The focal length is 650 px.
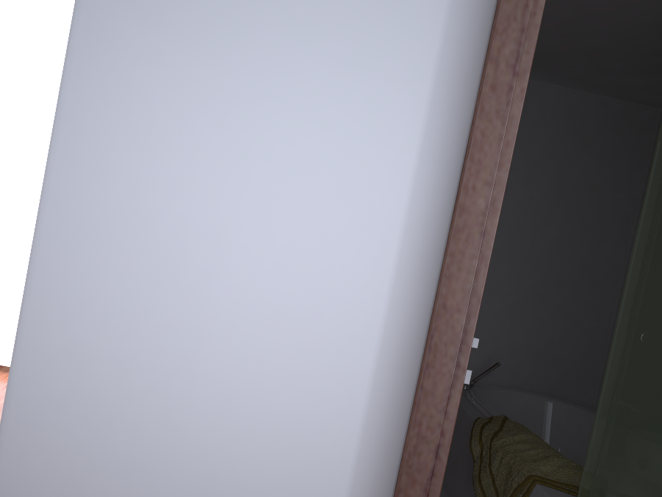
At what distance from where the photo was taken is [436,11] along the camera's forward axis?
1.20 meters

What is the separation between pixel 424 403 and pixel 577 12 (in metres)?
2.21

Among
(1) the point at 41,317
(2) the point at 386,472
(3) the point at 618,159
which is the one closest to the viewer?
(1) the point at 41,317

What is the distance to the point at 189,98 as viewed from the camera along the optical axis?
45.9 inches

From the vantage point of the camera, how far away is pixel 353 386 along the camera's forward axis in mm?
1227

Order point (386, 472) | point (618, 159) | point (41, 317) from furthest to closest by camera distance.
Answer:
point (618, 159) → point (386, 472) → point (41, 317)

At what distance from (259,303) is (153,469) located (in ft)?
1.20

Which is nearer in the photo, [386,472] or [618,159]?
[386,472]

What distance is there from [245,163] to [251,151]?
3cm

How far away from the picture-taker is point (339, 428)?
1229 millimetres

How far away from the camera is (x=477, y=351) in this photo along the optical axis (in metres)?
4.00

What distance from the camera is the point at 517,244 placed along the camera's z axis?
3.98 m

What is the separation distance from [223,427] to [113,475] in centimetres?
22

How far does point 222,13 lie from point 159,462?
0.83m

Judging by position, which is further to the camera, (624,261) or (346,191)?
(624,261)

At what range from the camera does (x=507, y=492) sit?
259 centimetres

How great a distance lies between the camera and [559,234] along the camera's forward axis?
4.00 meters

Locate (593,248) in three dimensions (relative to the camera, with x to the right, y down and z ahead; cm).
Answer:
(161, 0, 403)

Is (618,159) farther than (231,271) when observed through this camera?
Yes

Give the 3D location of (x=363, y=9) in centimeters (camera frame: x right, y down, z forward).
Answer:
(6, -43, 119)

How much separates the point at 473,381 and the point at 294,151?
2941 millimetres

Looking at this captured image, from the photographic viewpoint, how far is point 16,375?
1.17 metres

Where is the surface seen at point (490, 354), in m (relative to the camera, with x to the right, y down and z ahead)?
(0.98, 0.65, 4.00)
